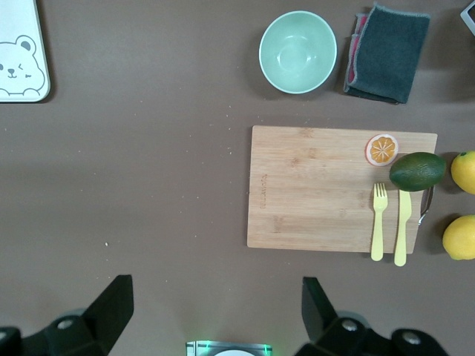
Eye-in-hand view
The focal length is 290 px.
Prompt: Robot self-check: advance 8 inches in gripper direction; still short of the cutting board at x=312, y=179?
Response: yes

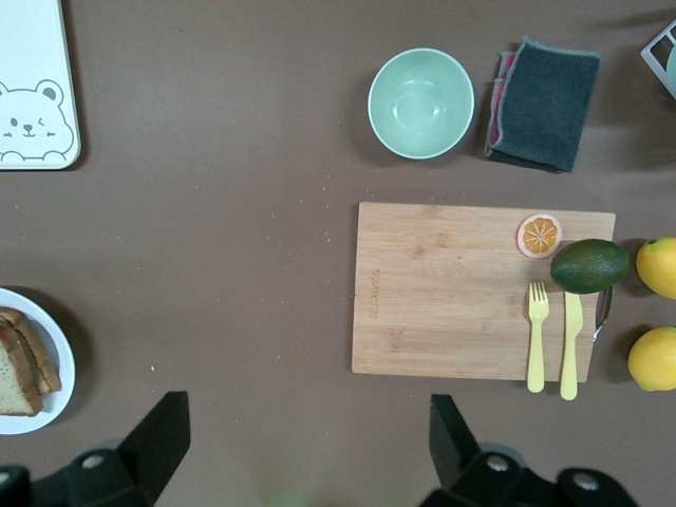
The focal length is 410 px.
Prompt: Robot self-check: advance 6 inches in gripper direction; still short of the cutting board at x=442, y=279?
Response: yes

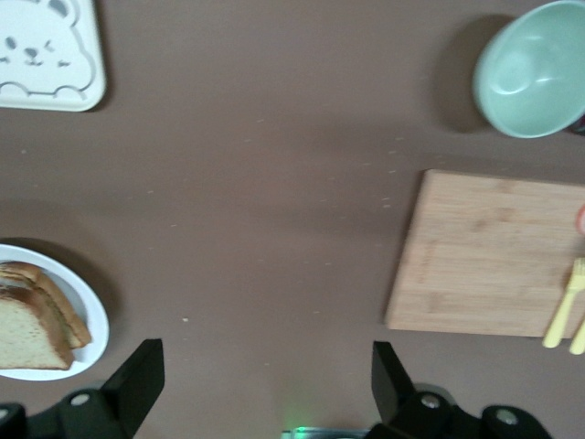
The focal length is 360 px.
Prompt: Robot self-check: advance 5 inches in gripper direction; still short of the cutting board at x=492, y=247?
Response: yes

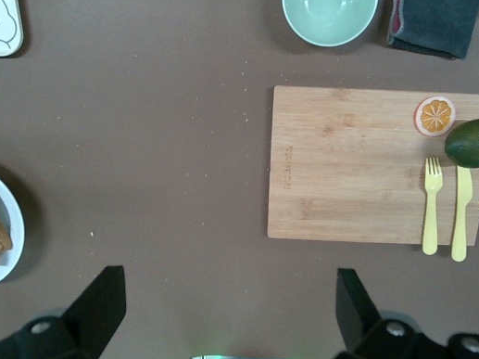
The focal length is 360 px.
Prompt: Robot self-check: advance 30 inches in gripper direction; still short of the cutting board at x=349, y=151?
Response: no

